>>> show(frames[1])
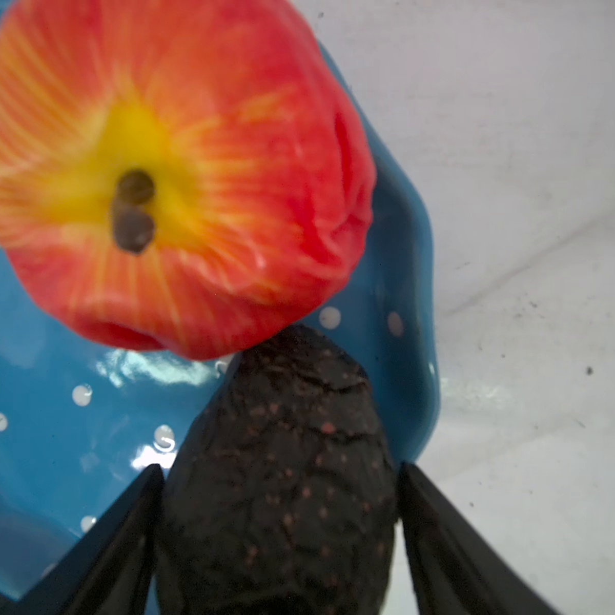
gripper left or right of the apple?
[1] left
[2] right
[2]

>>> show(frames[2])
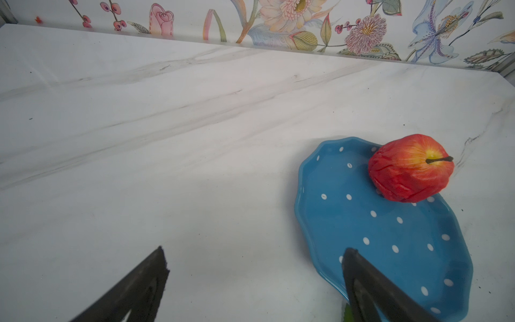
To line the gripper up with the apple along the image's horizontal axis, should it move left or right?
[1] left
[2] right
[2]

